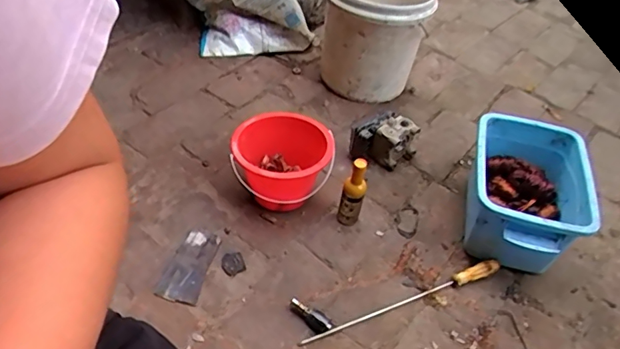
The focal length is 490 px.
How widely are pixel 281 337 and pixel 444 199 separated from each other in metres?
0.448

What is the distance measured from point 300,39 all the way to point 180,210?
0.686m

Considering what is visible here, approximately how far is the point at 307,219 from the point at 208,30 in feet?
2.407

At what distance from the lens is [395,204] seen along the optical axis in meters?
1.013

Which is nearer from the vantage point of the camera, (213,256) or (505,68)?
(213,256)

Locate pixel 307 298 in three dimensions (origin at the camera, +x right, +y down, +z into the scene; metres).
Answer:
(-0.005, 0.209, 0.824)

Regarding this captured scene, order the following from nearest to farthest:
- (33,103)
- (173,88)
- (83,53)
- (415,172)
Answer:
(33,103) → (83,53) → (415,172) → (173,88)

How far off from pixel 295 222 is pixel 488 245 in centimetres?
35.9

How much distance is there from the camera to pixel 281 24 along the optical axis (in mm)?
1382

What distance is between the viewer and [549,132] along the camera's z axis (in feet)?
2.882

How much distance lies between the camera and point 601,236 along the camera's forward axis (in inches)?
35.51

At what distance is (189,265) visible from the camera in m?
0.871

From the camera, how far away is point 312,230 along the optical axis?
3.128 feet

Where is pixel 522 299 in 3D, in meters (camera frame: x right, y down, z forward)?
(0.365, 0.215, 0.844)

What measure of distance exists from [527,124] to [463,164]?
21.2 centimetres

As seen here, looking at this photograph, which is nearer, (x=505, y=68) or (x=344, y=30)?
(x=344, y=30)

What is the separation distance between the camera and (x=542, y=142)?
2.993 ft

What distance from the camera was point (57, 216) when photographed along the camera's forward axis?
0.259 meters

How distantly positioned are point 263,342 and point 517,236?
1.444 ft

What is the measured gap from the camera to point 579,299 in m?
0.834

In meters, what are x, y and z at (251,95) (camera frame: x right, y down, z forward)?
(-0.150, -0.203, 1.263)

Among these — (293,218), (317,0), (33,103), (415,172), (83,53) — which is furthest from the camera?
(317,0)

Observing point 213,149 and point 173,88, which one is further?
point 173,88
